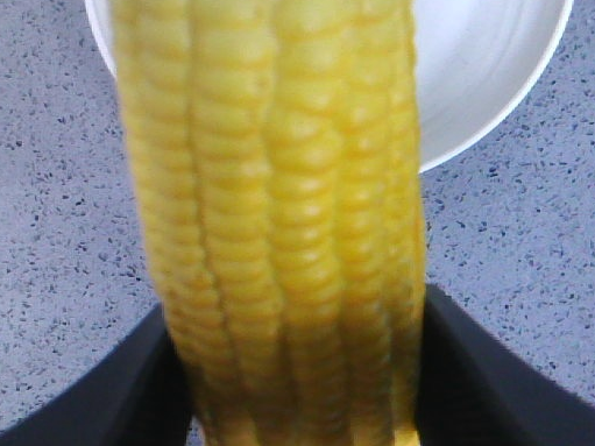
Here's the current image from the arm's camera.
What's nearer the camera in this picture, the surface at <440, 249> or the surface at <383, 409>?
=> The surface at <383, 409>.
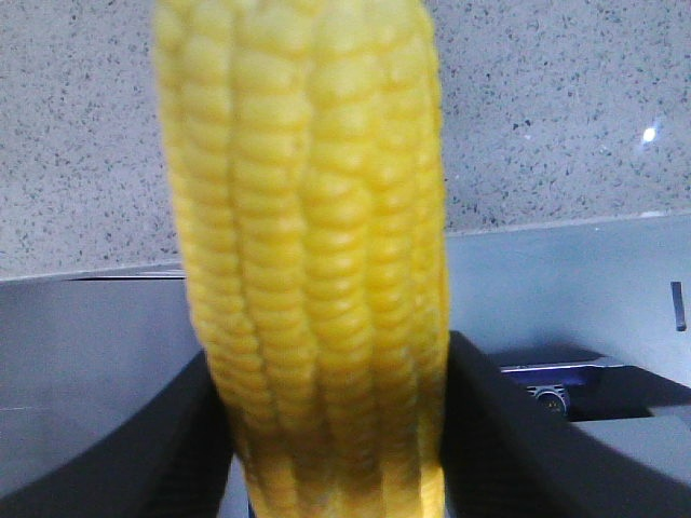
What's nearer the camera in this picture, the surface at <496, 288> or the surface at <311, 330>?
=> The surface at <311, 330>.
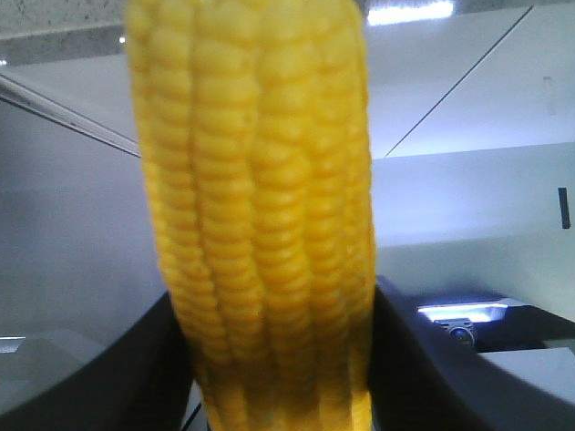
What's nearer the camera in this picture, the surface at <310, 293> or the surface at <431, 311>?
=> The surface at <310, 293>.
